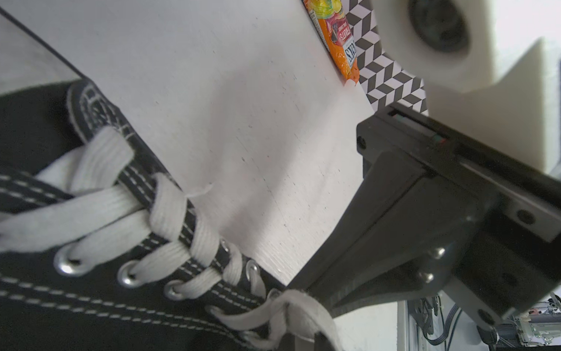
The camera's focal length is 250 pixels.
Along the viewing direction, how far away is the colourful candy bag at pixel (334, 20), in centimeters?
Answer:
39.0 cm.
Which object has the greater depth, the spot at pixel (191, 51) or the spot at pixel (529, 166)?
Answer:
The spot at pixel (191, 51).
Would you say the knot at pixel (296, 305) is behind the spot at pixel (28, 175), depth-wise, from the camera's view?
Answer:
Yes.
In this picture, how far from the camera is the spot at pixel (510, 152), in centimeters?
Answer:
9.1 cm.
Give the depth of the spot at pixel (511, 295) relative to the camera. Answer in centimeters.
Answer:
9.8 cm.
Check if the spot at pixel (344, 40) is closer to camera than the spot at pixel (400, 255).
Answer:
No.
